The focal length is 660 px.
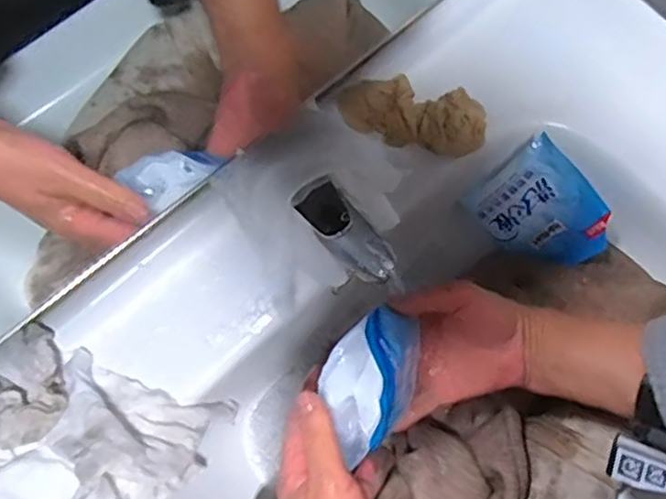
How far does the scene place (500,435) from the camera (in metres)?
0.527

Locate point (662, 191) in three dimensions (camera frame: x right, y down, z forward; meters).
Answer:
(0.303, -0.053, 0.582)

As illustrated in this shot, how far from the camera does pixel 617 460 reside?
0.431m

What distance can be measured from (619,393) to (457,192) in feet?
0.891

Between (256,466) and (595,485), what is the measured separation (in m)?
0.302

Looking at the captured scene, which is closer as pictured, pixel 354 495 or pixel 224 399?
pixel 354 495

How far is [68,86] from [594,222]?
498mm

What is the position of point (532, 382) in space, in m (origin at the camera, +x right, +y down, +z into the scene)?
(0.148, 0.098, 0.480)

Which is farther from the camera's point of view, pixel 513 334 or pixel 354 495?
pixel 513 334

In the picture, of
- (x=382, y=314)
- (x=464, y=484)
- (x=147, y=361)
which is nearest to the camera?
(x=382, y=314)

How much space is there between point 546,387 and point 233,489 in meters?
0.296

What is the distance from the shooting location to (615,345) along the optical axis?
43.0 centimetres

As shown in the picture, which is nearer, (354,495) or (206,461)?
(354,495)

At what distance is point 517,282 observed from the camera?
611 millimetres

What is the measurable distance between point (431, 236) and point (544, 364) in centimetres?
21.8

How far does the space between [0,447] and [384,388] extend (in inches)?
12.27

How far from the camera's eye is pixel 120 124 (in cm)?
60.9

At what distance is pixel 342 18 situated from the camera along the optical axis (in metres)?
0.649

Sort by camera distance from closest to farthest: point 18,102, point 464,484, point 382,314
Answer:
point 382,314, point 464,484, point 18,102

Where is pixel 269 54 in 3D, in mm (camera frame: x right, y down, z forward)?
(-50, -157, 538)

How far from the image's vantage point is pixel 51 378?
534 mm

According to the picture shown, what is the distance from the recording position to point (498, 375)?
484 mm

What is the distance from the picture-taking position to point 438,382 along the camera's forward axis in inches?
19.90
